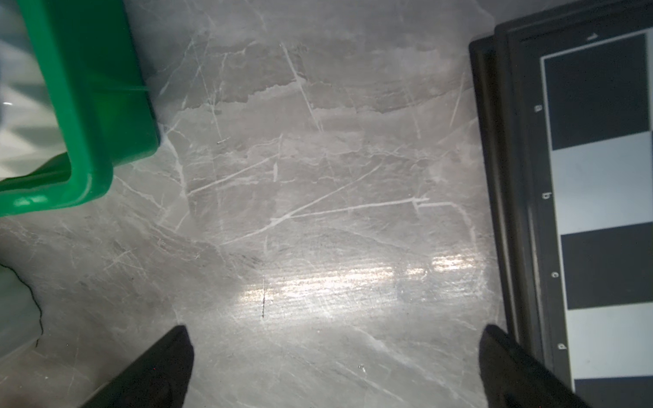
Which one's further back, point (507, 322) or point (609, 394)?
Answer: Point (507, 322).
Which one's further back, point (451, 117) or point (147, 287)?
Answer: Point (147, 287).
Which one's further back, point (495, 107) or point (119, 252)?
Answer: Point (119, 252).
